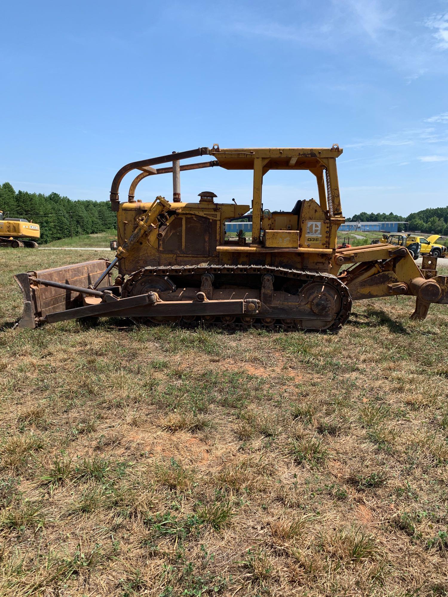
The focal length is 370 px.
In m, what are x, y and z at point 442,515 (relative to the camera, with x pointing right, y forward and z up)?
(1.62, 2.71, -1.60)

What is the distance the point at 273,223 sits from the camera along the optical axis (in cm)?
708

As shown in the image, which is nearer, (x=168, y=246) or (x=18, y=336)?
(x=18, y=336)

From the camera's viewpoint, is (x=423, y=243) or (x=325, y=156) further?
(x=423, y=243)

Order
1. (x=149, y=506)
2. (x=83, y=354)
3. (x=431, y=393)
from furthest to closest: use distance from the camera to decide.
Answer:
(x=83, y=354)
(x=431, y=393)
(x=149, y=506)

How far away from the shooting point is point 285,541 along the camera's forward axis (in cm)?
245

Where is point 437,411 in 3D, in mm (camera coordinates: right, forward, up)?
(2423, 4148, -1283)

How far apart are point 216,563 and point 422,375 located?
3983 millimetres

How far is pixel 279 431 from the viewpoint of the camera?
3.67 m

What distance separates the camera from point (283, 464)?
10.6 ft

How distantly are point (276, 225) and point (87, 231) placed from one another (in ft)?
172

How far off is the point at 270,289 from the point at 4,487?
16.1 feet

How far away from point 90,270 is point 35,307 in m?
2.00

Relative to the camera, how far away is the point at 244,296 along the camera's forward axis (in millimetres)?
6926

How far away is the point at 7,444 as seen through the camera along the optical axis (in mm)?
3262

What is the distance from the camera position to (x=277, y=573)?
88.2 inches

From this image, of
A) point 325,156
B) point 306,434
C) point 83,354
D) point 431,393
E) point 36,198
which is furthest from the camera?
point 36,198

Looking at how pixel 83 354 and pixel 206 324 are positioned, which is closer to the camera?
pixel 83 354

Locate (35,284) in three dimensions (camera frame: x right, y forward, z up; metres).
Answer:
(-3.31, 6.43, 0.24)

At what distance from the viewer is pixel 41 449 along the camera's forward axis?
10.9ft

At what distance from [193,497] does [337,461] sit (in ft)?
4.45

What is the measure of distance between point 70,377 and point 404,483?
12.8 ft

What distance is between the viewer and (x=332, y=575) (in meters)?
2.23
